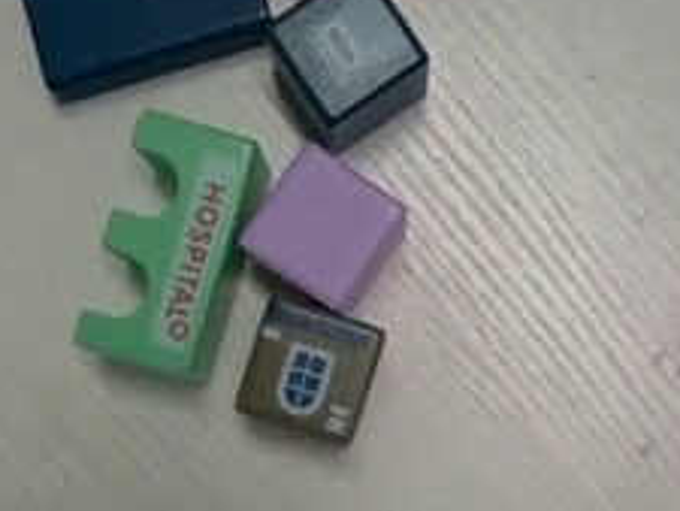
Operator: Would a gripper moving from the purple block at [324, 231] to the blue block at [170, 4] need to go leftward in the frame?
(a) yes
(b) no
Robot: (a) yes
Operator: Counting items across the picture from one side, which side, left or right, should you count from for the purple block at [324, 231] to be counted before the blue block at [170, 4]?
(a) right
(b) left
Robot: (a) right
